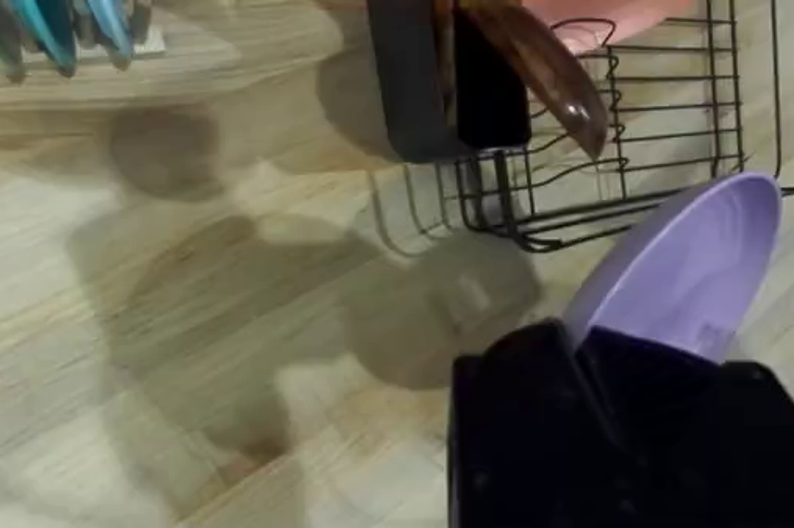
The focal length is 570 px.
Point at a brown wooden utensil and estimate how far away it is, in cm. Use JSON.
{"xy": [522, 38], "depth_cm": 20.3}
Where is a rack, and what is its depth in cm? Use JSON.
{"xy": [549, 200], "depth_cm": 50.3}
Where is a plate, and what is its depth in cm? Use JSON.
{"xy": [49, 24], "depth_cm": 24.3}
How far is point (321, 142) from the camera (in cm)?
39.4
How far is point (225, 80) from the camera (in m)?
0.360
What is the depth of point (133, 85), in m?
0.334
